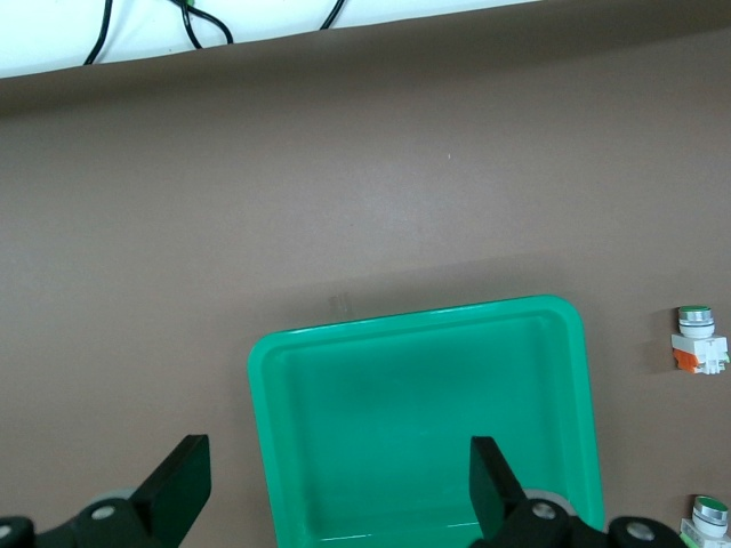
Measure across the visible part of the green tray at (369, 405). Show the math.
True size ≈ 32.9 cm
Edge pixels: (263, 455), (590, 408)
Size in the image = sqrt((590 - 263)^2 + (455 - 408)^2) = 330 px
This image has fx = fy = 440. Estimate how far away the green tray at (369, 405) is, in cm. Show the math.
Distance from the camera = focal length * true size / size in the image = 440 * 32.9 / 330 = 43.9 cm
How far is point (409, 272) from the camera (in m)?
0.459
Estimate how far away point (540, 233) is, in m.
0.450
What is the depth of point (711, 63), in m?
0.432
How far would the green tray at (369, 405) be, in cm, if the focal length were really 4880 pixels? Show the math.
Distance from the camera = focal length * true size / size in the image = 4880 * 32.9 / 330 = 486.5 cm
